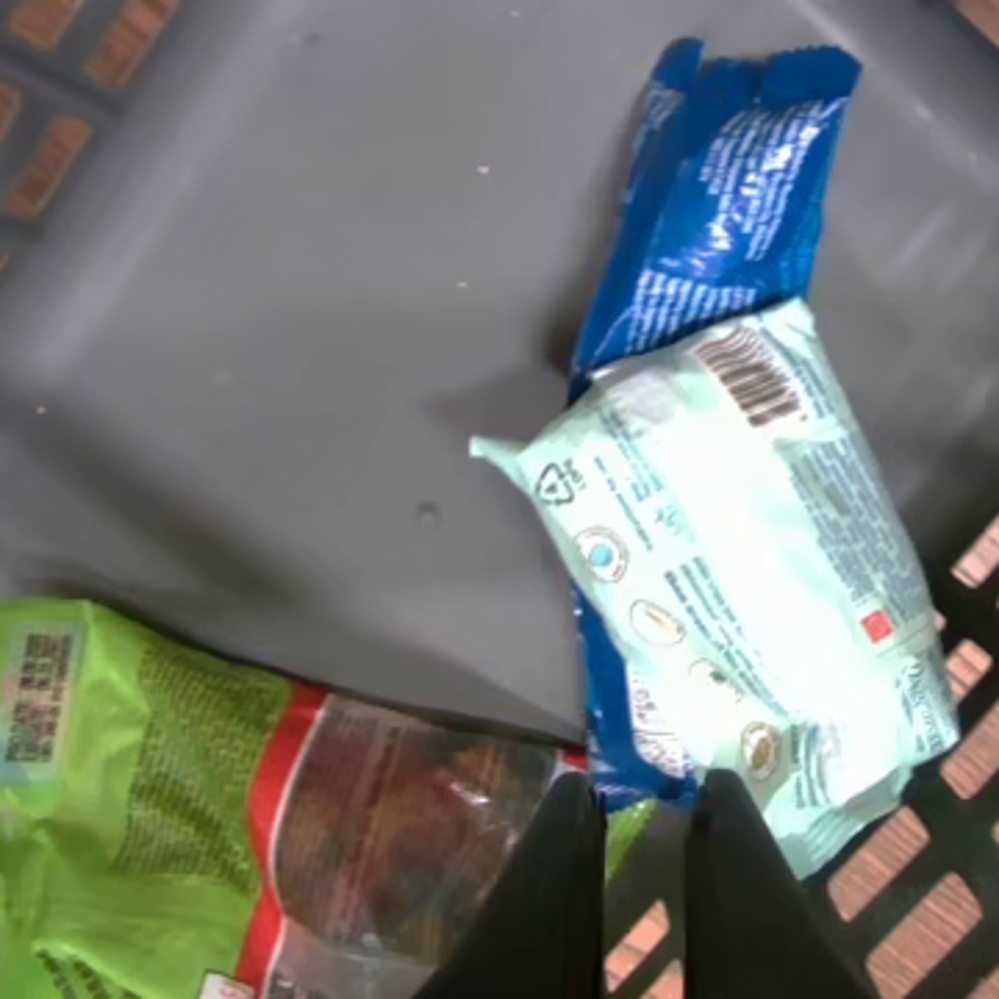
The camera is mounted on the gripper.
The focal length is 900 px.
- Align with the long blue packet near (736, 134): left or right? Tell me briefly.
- Right, judging by the image.
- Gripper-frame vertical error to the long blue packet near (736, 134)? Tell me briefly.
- 5.9 cm up in the tool frame.
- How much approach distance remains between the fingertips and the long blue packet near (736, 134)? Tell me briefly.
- Roughly 12.2 cm ahead of the tips.
